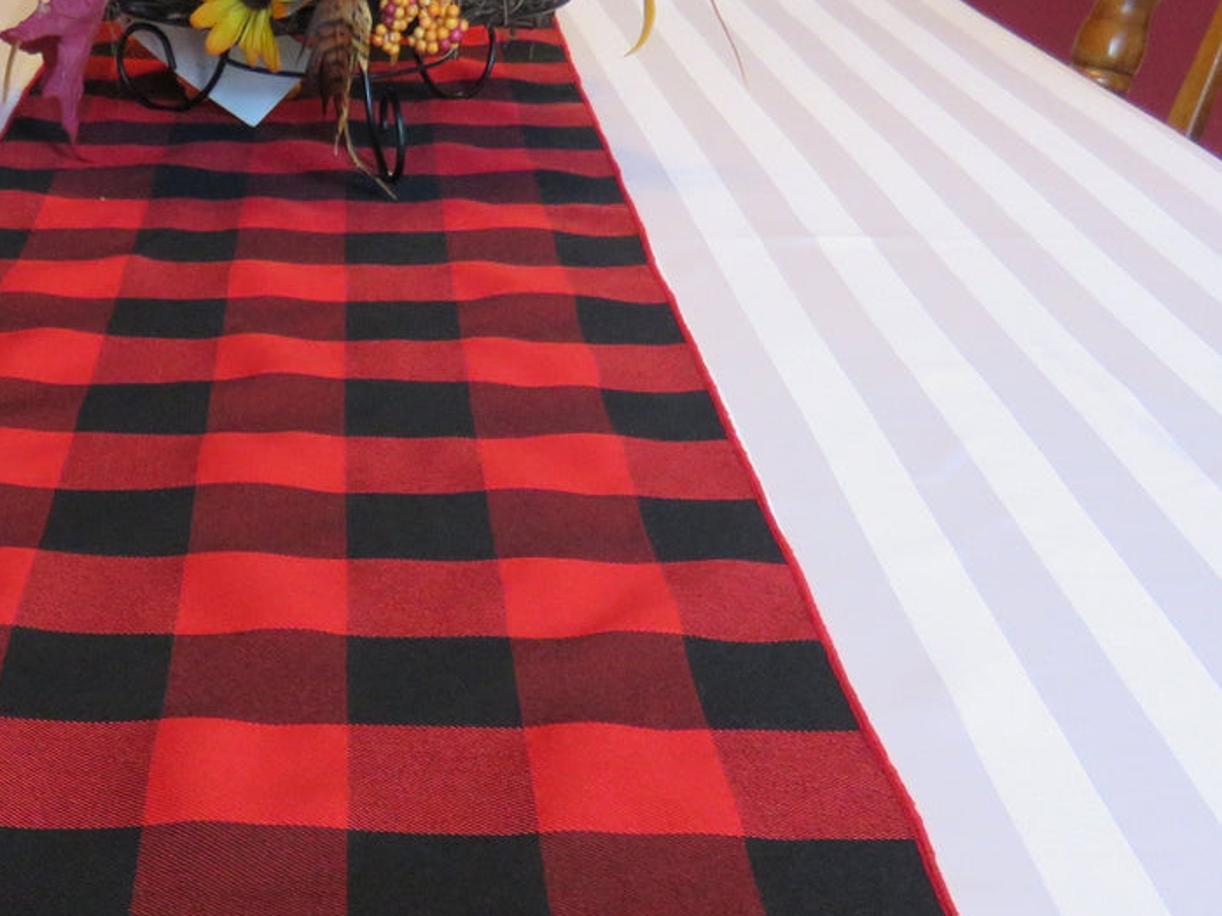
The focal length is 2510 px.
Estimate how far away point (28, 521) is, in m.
1.112
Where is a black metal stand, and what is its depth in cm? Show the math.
Pixel: (373, 111)
Endpoints: (119, 65), (483, 86)
Size in pixels = √((483 - 119)² + (86 - 65)²) = 365 px
True size ≈ 22.7 cm
Depth = focal length · true size / size in pixels = 2510 · 22.7 / 365 = 156.1 cm
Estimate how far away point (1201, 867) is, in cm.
93.3
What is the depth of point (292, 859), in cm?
93.3
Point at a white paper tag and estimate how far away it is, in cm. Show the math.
Pixel: (238, 77)
Endpoints: (175, 55), (296, 88)
Size in pixels = √((296 - 175)² + (88 - 55)²) = 125 px
True size ≈ 7.7 cm
Depth = focal length · true size / size in pixels = 2510 · 7.7 / 125 = 154.6 cm
